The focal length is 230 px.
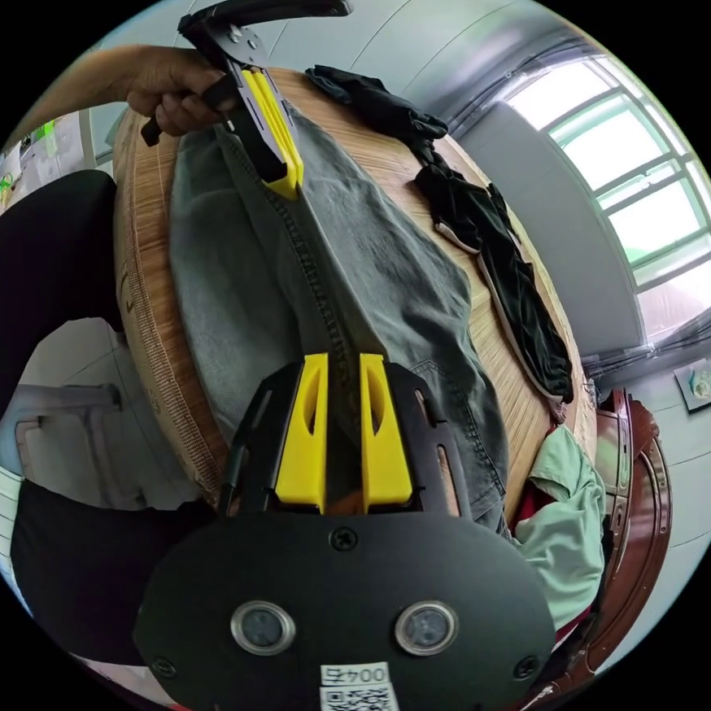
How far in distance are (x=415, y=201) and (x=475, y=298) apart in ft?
0.850

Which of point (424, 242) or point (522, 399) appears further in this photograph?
point (522, 399)

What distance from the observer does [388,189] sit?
404mm

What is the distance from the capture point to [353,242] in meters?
0.287

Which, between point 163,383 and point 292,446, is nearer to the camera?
point 292,446

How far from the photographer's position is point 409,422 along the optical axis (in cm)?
7.9

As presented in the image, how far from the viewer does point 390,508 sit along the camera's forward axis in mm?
58

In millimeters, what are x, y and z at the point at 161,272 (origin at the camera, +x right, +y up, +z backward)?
(-194, 86, -170)

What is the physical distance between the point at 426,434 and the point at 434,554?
41 millimetres

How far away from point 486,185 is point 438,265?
1250 mm

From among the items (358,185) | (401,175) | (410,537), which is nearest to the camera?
(410,537)

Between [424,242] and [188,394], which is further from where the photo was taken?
[424,242]

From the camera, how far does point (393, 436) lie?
7.5 cm

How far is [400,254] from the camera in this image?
296 millimetres

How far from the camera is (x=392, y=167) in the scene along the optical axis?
0.453 metres

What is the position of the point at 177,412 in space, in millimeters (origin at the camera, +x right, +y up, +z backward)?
(-151, -47, -153)

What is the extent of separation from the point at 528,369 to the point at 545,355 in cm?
14.3

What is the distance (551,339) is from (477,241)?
0.441 meters

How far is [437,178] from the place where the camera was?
17.17 inches

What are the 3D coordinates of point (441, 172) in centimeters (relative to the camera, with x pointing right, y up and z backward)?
(21.3, 45.4, -43.4)

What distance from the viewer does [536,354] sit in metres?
0.519

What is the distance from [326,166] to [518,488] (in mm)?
777

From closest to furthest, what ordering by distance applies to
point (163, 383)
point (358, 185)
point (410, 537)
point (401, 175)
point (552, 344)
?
point (410, 537)
point (163, 383)
point (358, 185)
point (401, 175)
point (552, 344)
